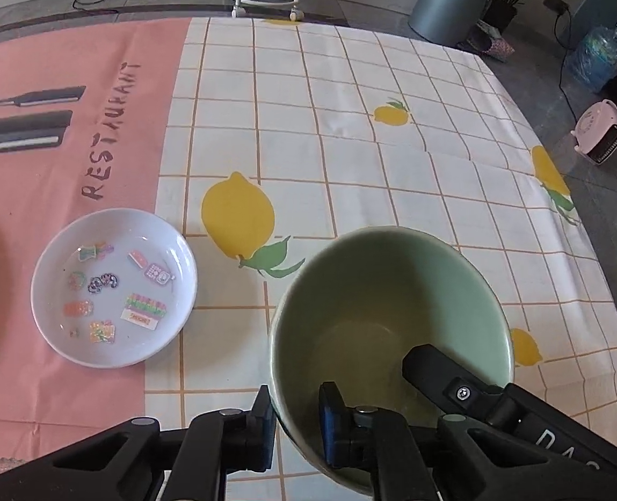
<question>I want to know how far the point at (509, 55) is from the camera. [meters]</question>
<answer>about 1.484 meters</answer>
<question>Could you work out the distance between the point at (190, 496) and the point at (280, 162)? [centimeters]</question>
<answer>about 26.1 centimeters</answer>
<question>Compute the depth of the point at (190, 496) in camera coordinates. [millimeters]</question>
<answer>about 59 millimeters</answer>
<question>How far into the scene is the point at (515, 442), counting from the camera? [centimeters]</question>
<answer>about 7.7 centimeters</answer>
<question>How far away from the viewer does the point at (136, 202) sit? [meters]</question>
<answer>about 0.251 meters</answer>
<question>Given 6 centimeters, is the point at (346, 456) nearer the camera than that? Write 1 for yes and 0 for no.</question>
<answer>0</answer>
